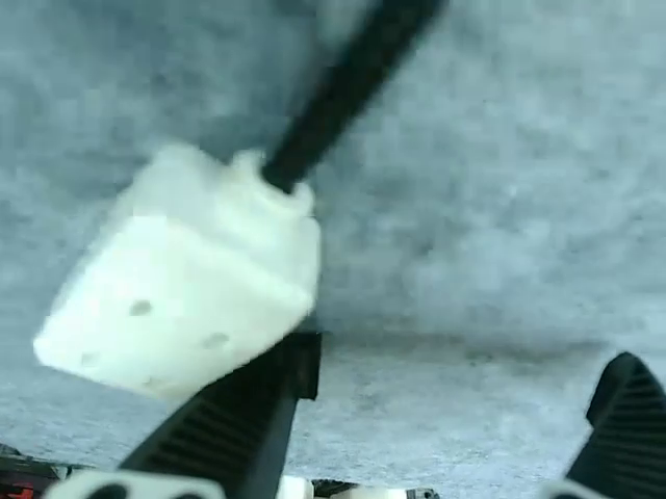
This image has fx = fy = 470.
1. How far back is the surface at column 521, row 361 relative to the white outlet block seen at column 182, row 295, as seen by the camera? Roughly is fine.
6 centimeters
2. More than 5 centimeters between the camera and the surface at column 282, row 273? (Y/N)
Y
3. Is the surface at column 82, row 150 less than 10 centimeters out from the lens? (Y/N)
Y
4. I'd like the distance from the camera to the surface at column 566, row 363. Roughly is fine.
12 centimeters
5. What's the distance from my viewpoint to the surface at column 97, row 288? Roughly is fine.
7 centimeters
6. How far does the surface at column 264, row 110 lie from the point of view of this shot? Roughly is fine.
6 centimeters
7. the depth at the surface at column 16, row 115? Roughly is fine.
6 centimeters
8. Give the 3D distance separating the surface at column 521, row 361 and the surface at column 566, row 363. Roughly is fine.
1 centimeter
